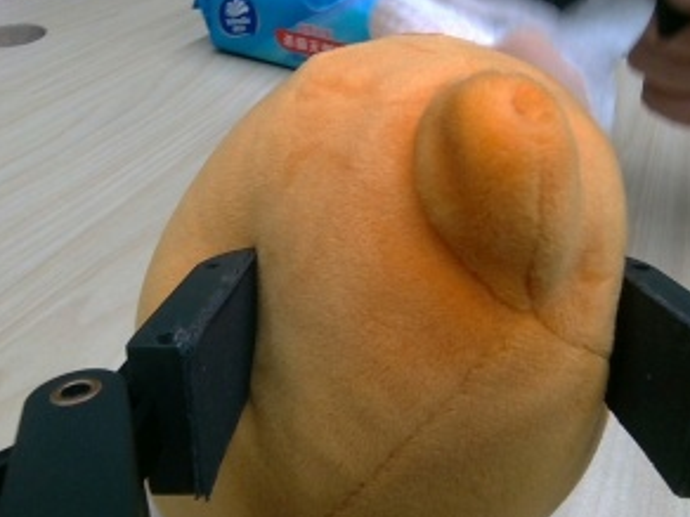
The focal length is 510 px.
Prompt: Next, the distance between the spot at (688, 211) and the spot at (164, 395). Answer in mm. Reply in plain English.
Response: 285 millimetres or so.

Prompt: Depth reading at the spot at (251, 194)? Answer in mm. Reply in plain English.
Response: Depth: 92 millimetres.

Prompt: How much further from the lens than the spot at (180, 492) is the spot at (282, 36)? Answer in mm. Reply in plain English.
Response: Looks like 278 millimetres.

Prompt: Which one's further back, the spot at (74, 24) or the spot at (164, 395)? Reply in plain English.
Response: I'd go with the spot at (74, 24).

Prompt: Seen from the camera, which is farther off, the spot at (688, 211) or the spot at (431, 511)? Reply in plain English.
Response: The spot at (688, 211) is farther.

Prompt: If I drew a straight line from the spot at (431, 511) to the spot at (180, 492), how long would it be? Answer in mm. Reply in plain English.
Response: Best guess: 36 millimetres.

Prompt: What's the length of the vector from the spot at (282, 36) to the spot at (74, 24)? Answer in mm. Reply in plain English.
Response: 196 millimetres or so.

